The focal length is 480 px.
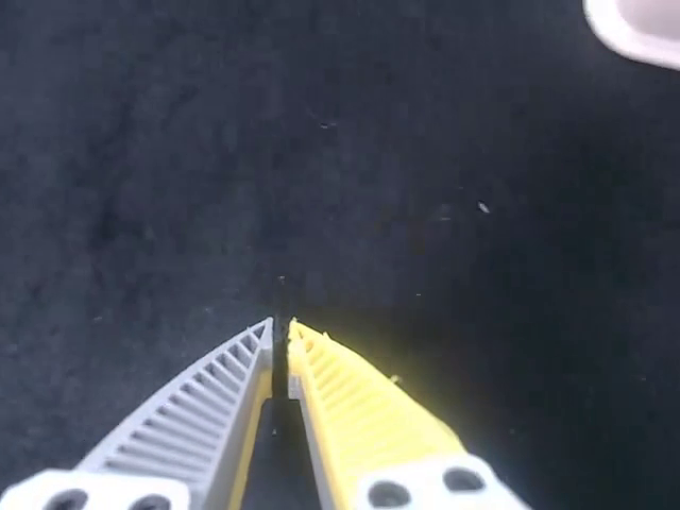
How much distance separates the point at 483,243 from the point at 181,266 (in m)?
0.091

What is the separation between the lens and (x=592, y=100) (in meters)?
0.152

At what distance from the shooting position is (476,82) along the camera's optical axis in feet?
0.497

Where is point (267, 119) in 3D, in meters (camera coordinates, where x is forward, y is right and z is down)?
(0.149, -0.019, -0.040)

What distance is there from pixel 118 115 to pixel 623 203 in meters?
0.157

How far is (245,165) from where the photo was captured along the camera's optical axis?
14.8 cm

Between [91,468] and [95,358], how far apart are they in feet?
0.238

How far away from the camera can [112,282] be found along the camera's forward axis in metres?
0.144

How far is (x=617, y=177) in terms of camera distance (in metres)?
0.150

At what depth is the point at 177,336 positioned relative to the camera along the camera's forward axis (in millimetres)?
142

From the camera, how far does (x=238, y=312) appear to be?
14.3 cm

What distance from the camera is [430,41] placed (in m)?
0.152

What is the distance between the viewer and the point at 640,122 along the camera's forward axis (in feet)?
0.498

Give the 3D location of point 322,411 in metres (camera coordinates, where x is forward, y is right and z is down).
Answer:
(0.093, -0.001, 0.032)

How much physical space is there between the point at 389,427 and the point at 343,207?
0.074 metres

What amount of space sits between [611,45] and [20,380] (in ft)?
0.675

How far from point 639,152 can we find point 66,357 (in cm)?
18.4

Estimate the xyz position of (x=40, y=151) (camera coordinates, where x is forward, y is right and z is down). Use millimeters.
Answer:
(147, -87, -29)
